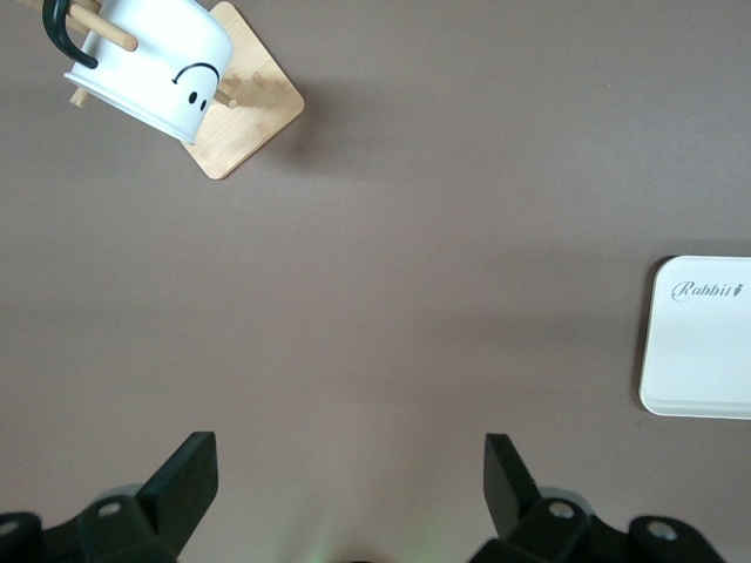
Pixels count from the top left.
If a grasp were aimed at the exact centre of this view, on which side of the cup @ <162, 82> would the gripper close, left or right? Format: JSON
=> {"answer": "right"}
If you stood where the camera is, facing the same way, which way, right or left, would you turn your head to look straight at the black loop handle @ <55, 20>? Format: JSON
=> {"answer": "left"}
